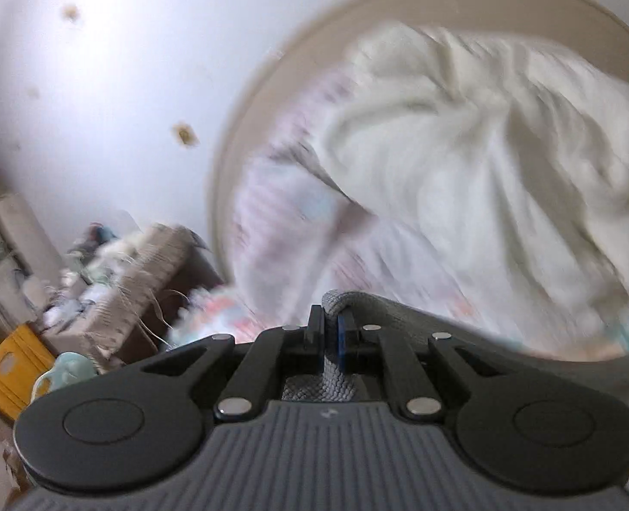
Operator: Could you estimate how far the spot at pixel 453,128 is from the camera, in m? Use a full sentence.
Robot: The spot at pixel 453,128 is at a depth of 0.373 metres.
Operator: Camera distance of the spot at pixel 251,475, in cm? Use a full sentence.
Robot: The spot at pixel 251,475 is at a depth of 4.2 centimetres.
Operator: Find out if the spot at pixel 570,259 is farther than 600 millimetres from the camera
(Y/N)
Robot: N
